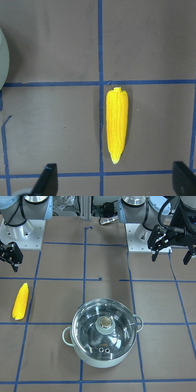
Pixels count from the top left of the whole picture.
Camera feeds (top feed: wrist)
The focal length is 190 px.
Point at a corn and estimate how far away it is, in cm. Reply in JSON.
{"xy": [117, 124], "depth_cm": 43.4}
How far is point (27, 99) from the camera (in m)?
0.46
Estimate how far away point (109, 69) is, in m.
0.46
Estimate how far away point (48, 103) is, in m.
0.47
